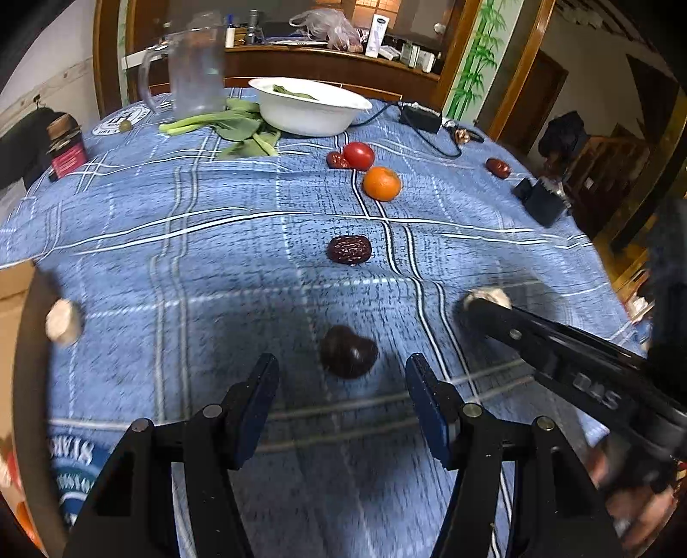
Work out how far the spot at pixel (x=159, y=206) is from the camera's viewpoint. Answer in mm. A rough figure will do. 169 millimetres.
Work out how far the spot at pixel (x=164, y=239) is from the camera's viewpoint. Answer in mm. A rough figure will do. 153 millimetres.
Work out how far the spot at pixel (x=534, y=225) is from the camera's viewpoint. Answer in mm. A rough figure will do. 278 millimetres.
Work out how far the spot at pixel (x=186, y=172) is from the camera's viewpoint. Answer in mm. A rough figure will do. 183 millimetres.
